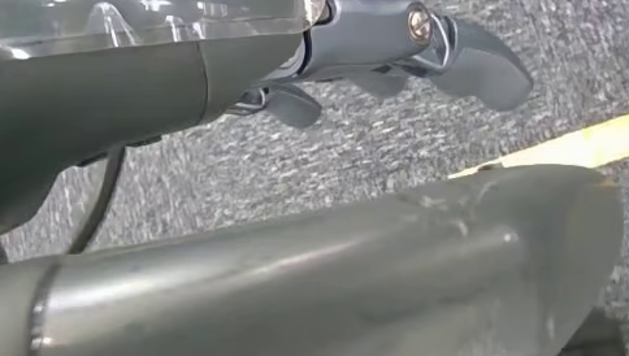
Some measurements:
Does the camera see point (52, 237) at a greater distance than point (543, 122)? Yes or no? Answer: Yes
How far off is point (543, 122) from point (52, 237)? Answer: ~76.9 centimetres
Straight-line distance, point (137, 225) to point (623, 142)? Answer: 67.6 centimetres
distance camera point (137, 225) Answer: Close to 87.4 centimetres.
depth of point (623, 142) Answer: About 59.3 centimetres.
